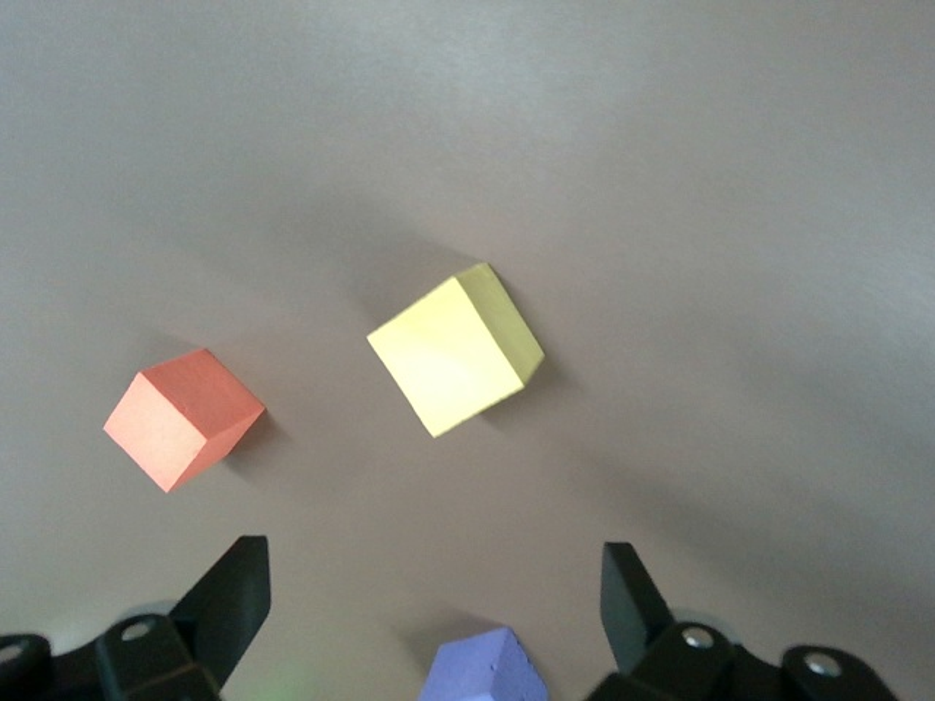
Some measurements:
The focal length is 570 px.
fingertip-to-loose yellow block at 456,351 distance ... 0.135 m
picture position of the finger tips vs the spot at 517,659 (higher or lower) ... higher
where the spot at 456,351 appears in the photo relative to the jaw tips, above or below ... above
